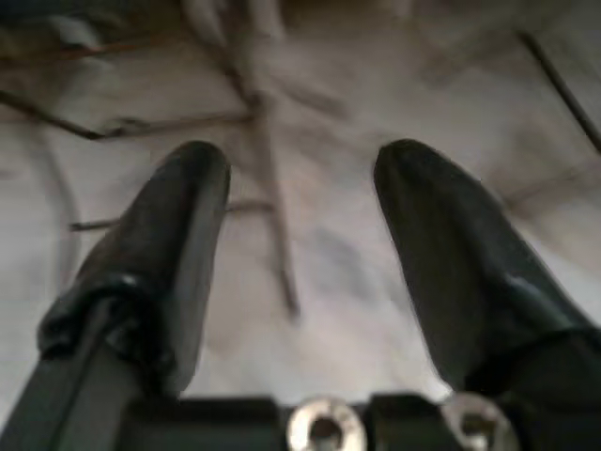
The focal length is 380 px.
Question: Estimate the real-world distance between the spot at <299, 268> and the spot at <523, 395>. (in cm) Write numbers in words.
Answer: seventy-seven centimetres

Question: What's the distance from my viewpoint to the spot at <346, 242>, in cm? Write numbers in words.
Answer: eighty-three centimetres

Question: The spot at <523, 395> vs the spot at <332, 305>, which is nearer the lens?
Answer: the spot at <523, 395>

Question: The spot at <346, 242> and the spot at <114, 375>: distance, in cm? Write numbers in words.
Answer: seventy-nine centimetres

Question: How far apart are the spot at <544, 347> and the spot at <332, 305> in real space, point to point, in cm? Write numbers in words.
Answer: seventy-four centimetres

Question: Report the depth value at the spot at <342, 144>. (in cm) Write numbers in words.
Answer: ninety-five centimetres

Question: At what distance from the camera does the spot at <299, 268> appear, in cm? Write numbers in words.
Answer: eighty-three centimetres

